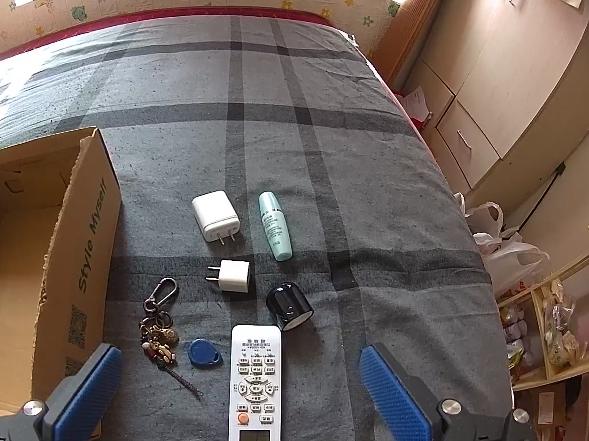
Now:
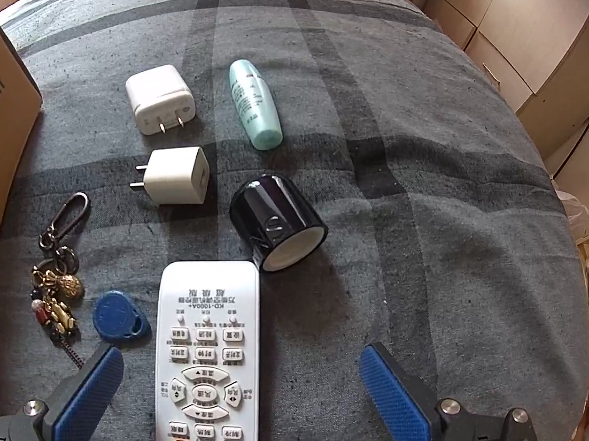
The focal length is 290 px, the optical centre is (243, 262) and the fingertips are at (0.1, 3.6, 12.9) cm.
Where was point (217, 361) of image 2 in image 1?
[262, 373]
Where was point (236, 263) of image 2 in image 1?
[270, 327]
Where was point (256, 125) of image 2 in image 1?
[278, 248]
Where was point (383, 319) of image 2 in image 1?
[340, 354]
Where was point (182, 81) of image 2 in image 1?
[232, 208]
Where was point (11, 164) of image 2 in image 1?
[110, 246]
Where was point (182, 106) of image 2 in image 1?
[233, 227]
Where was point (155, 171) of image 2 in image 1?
[224, 274]
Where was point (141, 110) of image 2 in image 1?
[209, 229]
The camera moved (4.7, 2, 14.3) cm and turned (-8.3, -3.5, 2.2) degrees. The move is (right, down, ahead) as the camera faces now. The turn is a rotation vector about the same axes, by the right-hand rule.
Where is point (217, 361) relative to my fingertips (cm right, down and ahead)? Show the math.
In image 1: (262, 373)
Lens distortion: small
Without the rotation = (262, 373) rotated by (8.3, 3.5, -2.2) degrees = (282, 326)
Disparity in x = 282 - 217 = 65 px
Pixels from centre = 282 - 243 = 39 px
Depth = (focal length * move right - pixels from centre * move ahead) / disparity = (290 * 4.7 - 39 * 14.3) / 65 = (1363 - 557.7) / 65 = 805.3 / 65 = 12.4 cm
Right of the camera ≈ -1.2 cm
Down from the camera ≈ 4.4 cm
From the fingertips = (right, down, depth) - fingertips = (-1.2, 4.4, 12.4) - (0.1, 3.6, 12.9) = (-1.3, 0.8, -0.5) cm
Would closing now pinch that exact spot? yes
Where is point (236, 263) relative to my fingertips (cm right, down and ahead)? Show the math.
In image 1: (270, 327)
Lens distortion: small
Without the rotation = (270, 327) rotated by (8.3, 3.5, -2.2) degrees = (289, 283)
Disparity in x = 289 - 236 = 53 px
Pixels from centre = 289 - 243 = 46 px
Depth = (focal length * move right - pixels from centre * move ahead) / disparity = (290 * 4.7 - 46 * 14.3) / 53 = (1363 - 657.8) / 53 = 705.2 / 53 = 13.3 cm
Right of the camera = (x - centre x) * depth / focal length = (236 - 243) * 13.3 / 290 = -0.3 cm
Down from the camera = (y - centre y) * depth / focal length = (263 - 262) * 13.3 / 290 = 0.0 cm
From the fingertips = (right, down, depth) - fingertips = (-0.3, 0.0, 13.3) - (0.1, 3.6, 12.9) = (-0.4, -3.6, 0.4) cm
Would closing now pinch that exact spot? no
